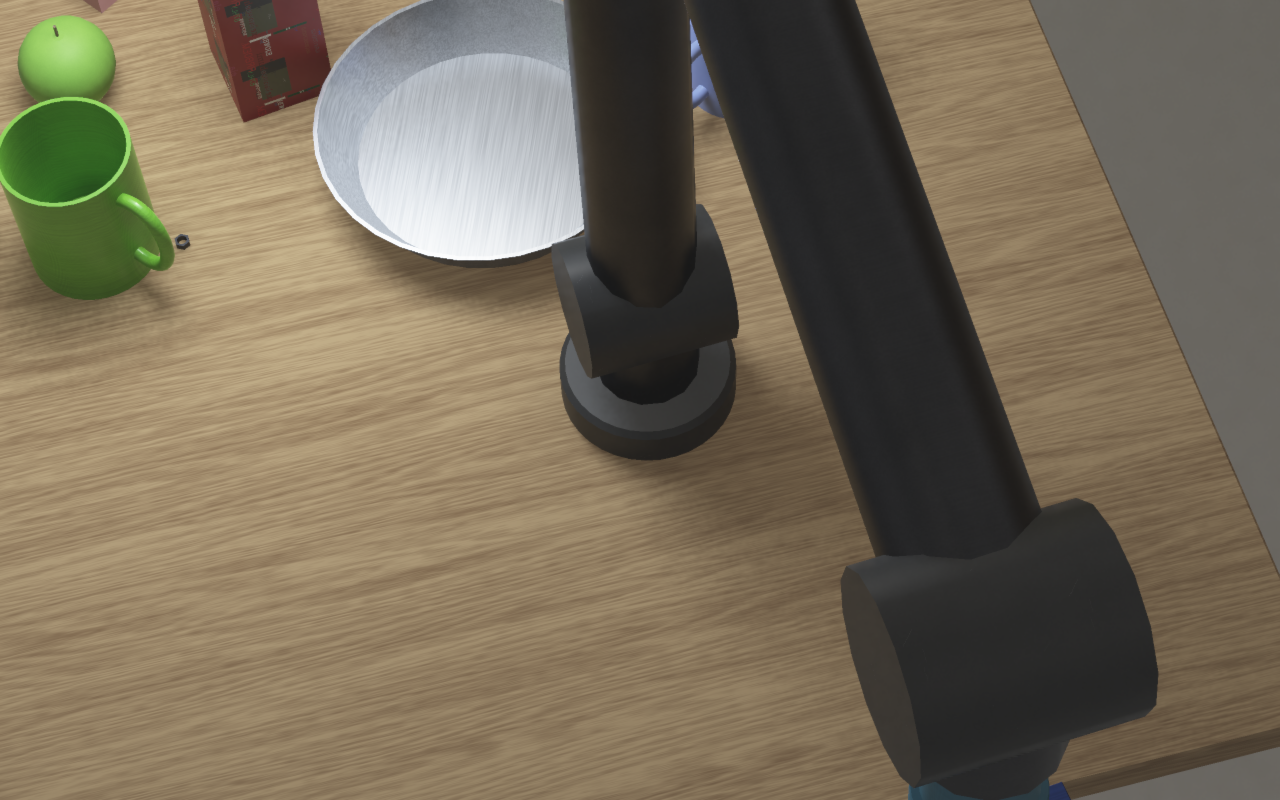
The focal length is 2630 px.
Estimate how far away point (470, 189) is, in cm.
187.3
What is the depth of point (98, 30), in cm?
189.9
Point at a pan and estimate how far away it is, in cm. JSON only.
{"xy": [456, 131], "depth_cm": 190.0}
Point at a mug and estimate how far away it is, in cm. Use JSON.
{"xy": [94, 226], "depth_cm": 176.9}
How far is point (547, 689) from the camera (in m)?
1.67
